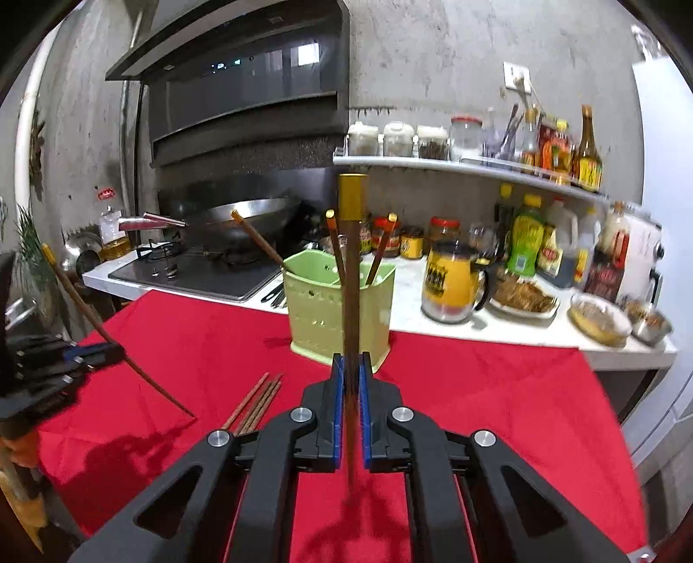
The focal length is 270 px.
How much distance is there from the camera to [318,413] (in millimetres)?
80

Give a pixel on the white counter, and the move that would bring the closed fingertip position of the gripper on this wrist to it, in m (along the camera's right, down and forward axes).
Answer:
(497, 333), offset (0.270, 0.033, 0.302)

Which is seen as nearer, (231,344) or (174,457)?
(174,457)

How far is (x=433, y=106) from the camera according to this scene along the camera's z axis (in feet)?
1.966

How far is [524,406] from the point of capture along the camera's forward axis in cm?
27.6

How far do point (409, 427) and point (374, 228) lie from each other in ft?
2.413

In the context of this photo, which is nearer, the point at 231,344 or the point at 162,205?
the point at 231,344

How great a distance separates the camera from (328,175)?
773 millimetres

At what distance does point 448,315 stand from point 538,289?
0.297 metres

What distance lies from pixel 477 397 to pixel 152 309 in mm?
651

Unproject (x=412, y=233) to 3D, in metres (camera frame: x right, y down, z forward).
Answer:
(0.184, -0.183, 0.756)

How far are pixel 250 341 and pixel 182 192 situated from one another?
917mm

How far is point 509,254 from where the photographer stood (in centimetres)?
69.0

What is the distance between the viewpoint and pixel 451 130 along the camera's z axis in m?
0.562

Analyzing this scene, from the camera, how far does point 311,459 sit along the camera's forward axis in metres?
0.061

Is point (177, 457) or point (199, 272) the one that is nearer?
point (177, 457)

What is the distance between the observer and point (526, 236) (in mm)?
630

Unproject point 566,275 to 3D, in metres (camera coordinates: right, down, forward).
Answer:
(0.627, -0.058, 0.583)
